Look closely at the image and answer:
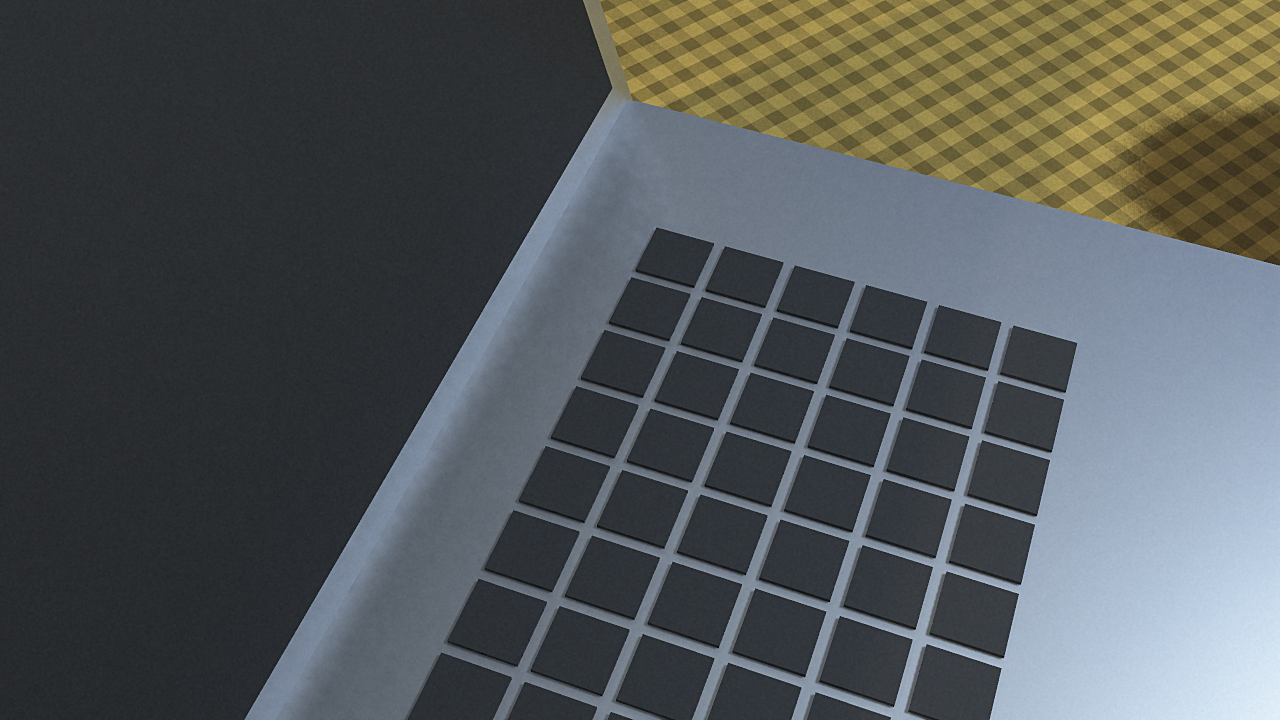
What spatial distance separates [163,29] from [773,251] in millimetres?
176

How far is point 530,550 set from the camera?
32.2 cm

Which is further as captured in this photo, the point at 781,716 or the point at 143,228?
the point at 781,716

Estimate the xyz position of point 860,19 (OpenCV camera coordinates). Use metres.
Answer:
(0.070, -0.108, 0.463)

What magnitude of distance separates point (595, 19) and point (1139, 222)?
0.161m

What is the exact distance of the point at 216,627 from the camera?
0.912 feet

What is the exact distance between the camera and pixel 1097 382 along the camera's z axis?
35.6 centimetres

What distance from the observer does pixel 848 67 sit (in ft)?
1.470

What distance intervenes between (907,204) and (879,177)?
0.040 feet

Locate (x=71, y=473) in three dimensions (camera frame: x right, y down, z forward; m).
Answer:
(-0.094, 0.019, 0.243)

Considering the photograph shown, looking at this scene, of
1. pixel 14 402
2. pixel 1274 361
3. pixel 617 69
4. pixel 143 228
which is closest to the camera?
pixel 14 402

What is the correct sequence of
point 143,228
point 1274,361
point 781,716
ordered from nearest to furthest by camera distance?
point 143,228 → point 781,716 → point 1274,361

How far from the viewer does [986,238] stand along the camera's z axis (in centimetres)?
38.6

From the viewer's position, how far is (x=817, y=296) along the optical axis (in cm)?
37.1

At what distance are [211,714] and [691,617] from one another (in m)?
0.099

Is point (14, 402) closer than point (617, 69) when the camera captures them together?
Yes

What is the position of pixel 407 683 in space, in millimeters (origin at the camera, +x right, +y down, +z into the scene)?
(-48, 67, 302)

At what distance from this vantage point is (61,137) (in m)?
0.235

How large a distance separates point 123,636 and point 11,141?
88 millimetres

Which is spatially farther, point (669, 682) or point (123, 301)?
point (669, 682)

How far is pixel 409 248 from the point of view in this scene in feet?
1.069

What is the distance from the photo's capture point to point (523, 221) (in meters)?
0.370

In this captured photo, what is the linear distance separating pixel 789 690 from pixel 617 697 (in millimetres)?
36
